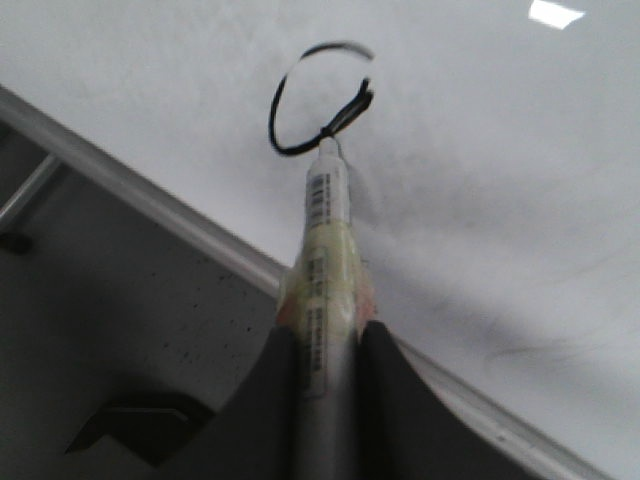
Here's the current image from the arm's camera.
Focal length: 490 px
<question>Compare the depth of the point at (367,334) and the point at (487,208). Which is farther? Tell me briefly.</question>
<answer>The point at (487,208) lies farther out.</answer>
<question>What's the depth of the point at (127,424) in this frame? Tell me briefly.</question>
<answer>The depth is 900 mm.</answer>
<question>Next: depth of the point at (233,305) minus depth of the point at (592,310). Tell me briefly.</question>
<answer>The point at (233,305) is 924 mm farther back.</answer>
<question>distance camera the point at (281,388)
Tell me briefly.</question>
<answer>That's 86 mm.</answer>
<question>How far are the point at (267,417) and the point at (233,305) from each other? Tell me briefly.</question>
<answer>Roughly 1039 mm in a straight line.</answer>
<question>Report the depth value at the point at (267,417). Tell me briefly.</question>
<answer>Approximately 77 mm.</answer>
